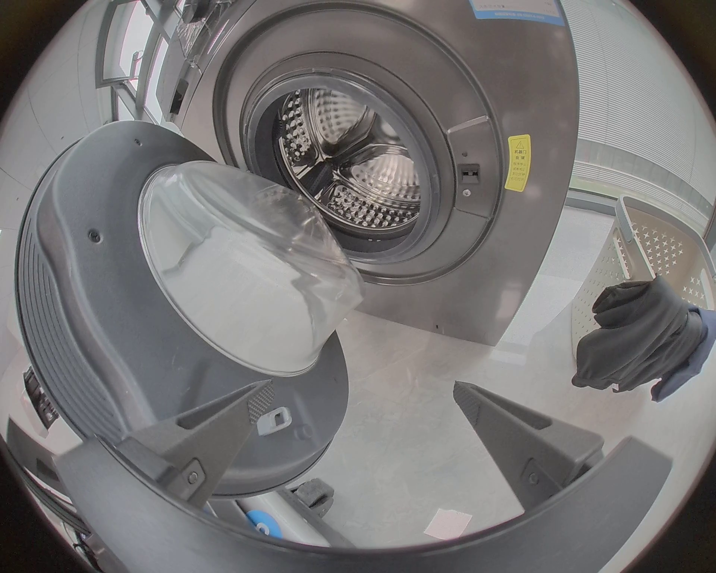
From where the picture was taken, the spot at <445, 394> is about 44.1 centimeters away.
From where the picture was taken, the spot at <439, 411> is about 42.1 centimeters away.
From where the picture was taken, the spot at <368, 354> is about 59.4 centimeters away.
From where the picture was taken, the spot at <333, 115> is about 42.5 centimeters away.
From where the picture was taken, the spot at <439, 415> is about 41.5 centimeters away.
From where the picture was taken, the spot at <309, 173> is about 50.6 centimeters away.
